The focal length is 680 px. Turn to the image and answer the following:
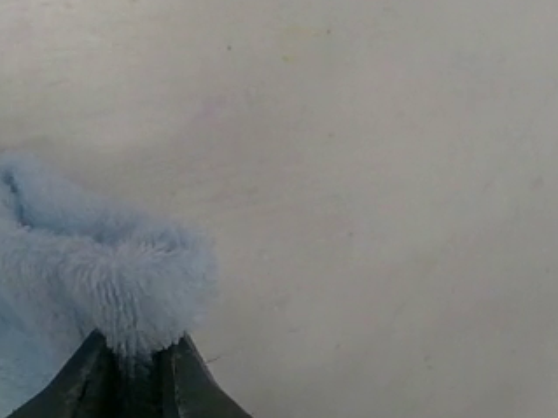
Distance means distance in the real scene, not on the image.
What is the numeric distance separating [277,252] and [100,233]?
0.091 meters

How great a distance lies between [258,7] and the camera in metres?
0.210

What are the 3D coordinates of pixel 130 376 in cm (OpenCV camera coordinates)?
(-3.0, 3.4, 13.4)

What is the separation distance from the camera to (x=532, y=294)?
0.303 m

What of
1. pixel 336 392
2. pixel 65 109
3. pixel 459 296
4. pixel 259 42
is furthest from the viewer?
pixel 459 296

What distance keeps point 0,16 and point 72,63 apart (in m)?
0.023

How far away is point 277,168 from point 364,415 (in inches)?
4.27

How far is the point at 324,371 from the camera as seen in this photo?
255mm

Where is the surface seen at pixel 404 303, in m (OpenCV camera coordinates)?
(0.047, 0.036, 0.267)

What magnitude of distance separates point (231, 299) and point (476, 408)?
135 millimetres

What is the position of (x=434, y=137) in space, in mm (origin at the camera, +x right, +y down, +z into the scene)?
(55, -26, 256)

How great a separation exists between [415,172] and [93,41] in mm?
126

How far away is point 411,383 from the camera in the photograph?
0.915ft

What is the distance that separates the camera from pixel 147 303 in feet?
0.443

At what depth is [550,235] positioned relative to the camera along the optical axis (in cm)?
30.0

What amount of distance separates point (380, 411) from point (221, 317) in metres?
0.087

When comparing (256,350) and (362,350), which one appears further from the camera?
(362,350)

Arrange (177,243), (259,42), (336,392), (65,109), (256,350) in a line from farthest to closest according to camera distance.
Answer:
(336,392) > (256,350) > (259,42) > (65,109) > (177,243)

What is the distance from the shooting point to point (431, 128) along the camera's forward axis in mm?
255

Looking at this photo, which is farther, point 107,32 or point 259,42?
point 259,42

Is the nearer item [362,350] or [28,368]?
[28,368]

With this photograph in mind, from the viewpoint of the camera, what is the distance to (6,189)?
6.55 inches

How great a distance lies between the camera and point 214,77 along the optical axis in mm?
207
